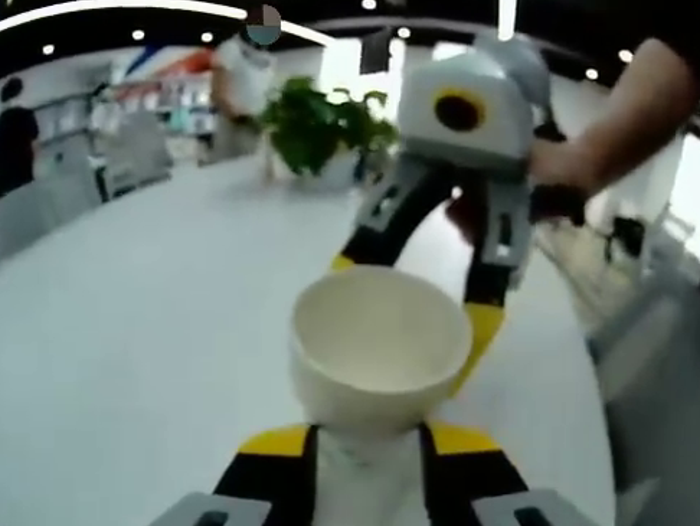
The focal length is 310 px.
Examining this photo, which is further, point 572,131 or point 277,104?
point 572,131

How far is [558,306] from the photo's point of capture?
379 millimetres

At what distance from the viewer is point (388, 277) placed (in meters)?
0.151

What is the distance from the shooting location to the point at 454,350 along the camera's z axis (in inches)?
4.81

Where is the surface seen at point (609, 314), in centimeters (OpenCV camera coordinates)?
(36.4, 6.1, 31.0)

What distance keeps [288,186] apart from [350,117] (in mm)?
257

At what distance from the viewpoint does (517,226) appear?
15.5 cm

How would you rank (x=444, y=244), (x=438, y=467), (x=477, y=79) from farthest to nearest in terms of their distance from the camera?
1. (x=444, y=244)
2. (x=477, y=79)
3. (x=438, y=467)

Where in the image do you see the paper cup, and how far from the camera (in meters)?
(378, 353), 0.153 meters

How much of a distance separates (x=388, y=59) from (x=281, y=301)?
6.992 ft

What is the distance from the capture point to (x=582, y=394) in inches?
9.17

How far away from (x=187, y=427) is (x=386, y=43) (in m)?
2.381

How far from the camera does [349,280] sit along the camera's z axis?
5.67 inches

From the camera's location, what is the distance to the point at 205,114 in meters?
4.339

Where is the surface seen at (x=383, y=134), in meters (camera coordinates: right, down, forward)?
(0.085, -0.337, 0.750)

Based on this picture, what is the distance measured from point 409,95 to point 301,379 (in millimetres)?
152

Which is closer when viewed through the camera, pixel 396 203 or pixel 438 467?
pixel 438 467

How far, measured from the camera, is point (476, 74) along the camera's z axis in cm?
12.4

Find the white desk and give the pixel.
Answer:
(114, 359)

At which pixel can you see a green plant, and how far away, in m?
(327, 124), 0.669 m
